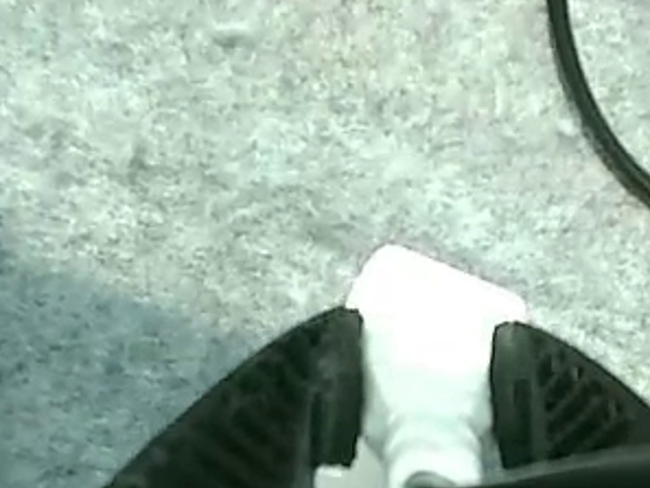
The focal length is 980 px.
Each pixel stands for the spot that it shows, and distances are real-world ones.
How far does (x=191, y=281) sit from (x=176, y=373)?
0.017m

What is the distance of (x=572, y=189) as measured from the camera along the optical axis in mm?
167

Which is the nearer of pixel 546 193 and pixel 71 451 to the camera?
pixel 546 193

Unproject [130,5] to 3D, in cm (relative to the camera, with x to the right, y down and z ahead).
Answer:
(-3.2, -4.0, 17.1)

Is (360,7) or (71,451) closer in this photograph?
(360,7)

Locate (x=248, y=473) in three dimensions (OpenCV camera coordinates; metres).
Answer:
(-0.007, 0.022, 0.100)

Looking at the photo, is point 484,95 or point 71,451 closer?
point 484,95

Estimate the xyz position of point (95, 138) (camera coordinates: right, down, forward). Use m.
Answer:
(-0.039, -0.018, 0.177)

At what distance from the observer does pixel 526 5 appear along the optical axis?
16.1 centimetres

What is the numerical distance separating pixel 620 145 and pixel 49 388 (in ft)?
0.360

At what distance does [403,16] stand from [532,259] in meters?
0.048

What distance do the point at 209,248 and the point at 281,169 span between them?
0.019 meters

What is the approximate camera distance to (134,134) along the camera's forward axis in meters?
0.176

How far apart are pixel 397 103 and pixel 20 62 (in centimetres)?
6.4

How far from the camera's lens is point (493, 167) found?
0.168m

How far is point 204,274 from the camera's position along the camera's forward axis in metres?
0.180

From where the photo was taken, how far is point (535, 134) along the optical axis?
0.545 feet

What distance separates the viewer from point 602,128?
16.3cm

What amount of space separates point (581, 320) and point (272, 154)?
0.062m

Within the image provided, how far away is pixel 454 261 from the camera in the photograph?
17.3cm

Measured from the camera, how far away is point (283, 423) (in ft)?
0.354
